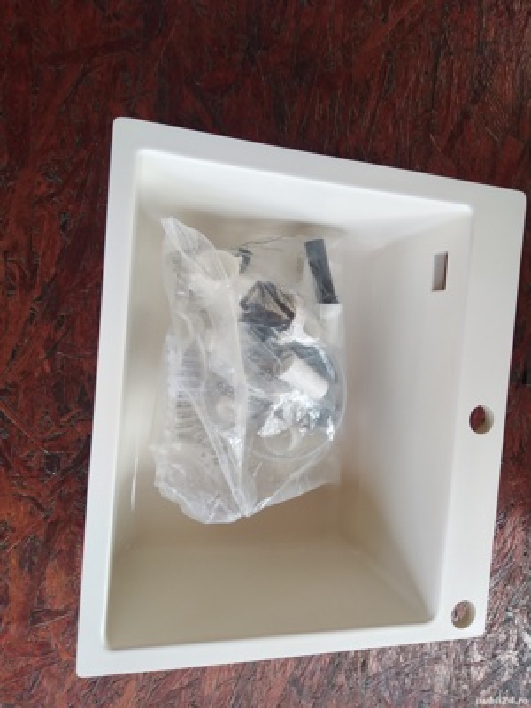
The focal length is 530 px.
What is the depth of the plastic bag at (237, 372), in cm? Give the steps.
Edge pixels: (243, 246), (229, 523)
Physical size ≈ 38.3 cm
Size in pixels = √((243 - 229)² + (523 - 246)²) = 277 px
Distance = focal length × physical size / size in pixels = 530 × 38.3 / 277 = 73.3 cm
